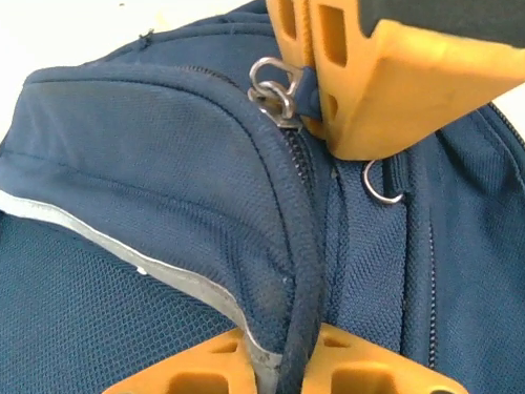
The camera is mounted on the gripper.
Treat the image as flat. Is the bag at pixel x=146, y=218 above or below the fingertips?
above
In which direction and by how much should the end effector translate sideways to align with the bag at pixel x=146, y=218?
left 3.4 cm
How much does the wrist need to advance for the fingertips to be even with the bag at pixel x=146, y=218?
approx. 2.3 cm
